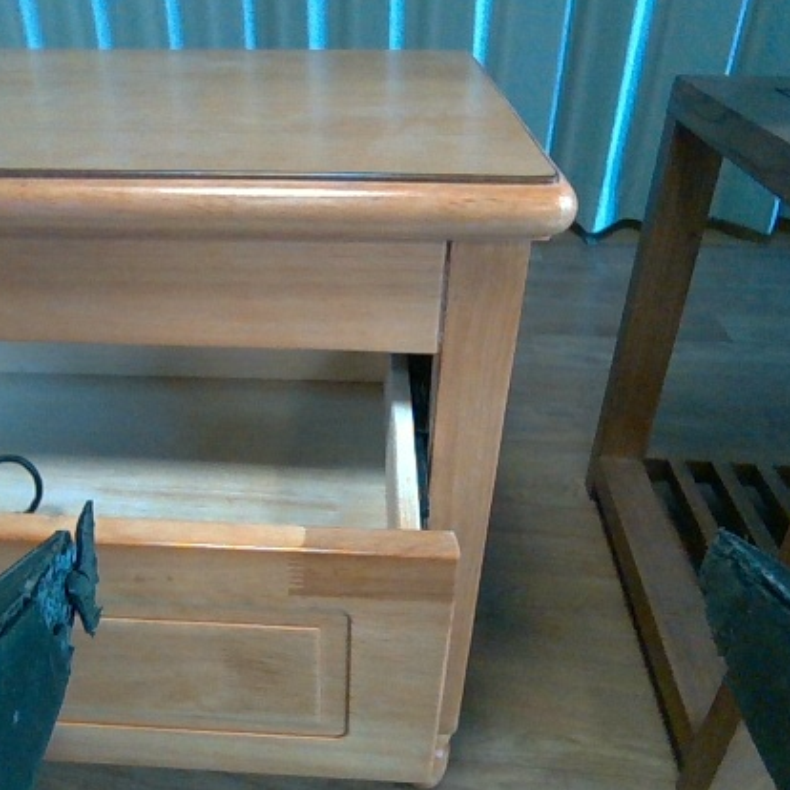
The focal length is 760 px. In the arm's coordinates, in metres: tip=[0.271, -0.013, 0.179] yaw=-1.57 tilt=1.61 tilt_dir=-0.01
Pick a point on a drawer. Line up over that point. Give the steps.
Drawer: pixel (277, 569)
Spot straight below the gripper: below the picture
Offset right in the picture ~ -0.025 m
Offset up in the picture ~ 0.133 m
Picture right, in the arm's axes = (cos(yaw), sin(yaw)) = (cos(-1.57), sin(-1.57)) = (0.001, -1.000)
Picture up, in the arm's axes = (-sin(yaw), cos(yaw)) = (1.000, 0.001)
Move = offset right * picture right + offset up * picture up = -0.025 * (0.001, -1.000) + 0.133 * (1.000, 0.001) = (0.133, 0.025) m
New position = tip + move = (0.271, -0.013) + (0.133, 0.025) = (0.404, 0.012) m
Length of the move = sqrt(0.133**2 + 0.025**2) = 0.135 m
Lined up to begin with (within 0.02 m)? 0.135 >= 0.02, so no
